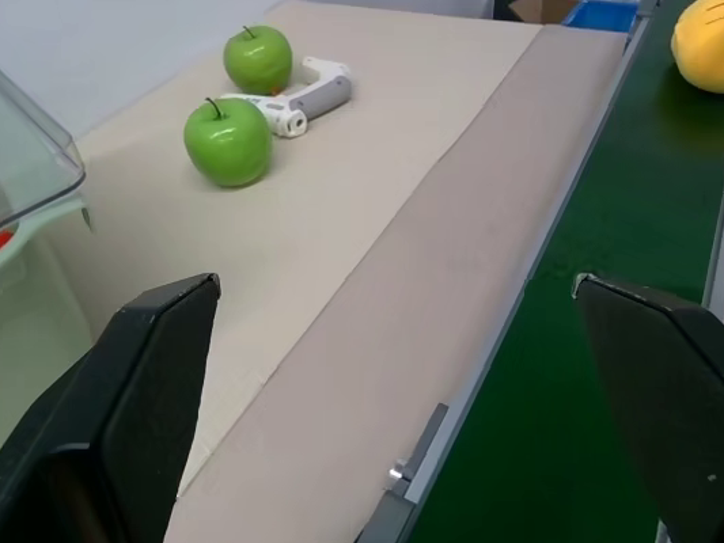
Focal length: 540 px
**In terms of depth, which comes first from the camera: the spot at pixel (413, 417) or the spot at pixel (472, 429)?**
the spot at pixel (472, 429)

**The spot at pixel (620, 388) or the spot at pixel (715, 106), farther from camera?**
the spot at pixel (715, 106)

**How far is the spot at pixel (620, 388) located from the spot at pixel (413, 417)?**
about 0.227 metres

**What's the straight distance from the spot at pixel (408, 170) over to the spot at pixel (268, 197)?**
about 0.125 metres

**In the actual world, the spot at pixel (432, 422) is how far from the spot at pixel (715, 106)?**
about 0.310 metres

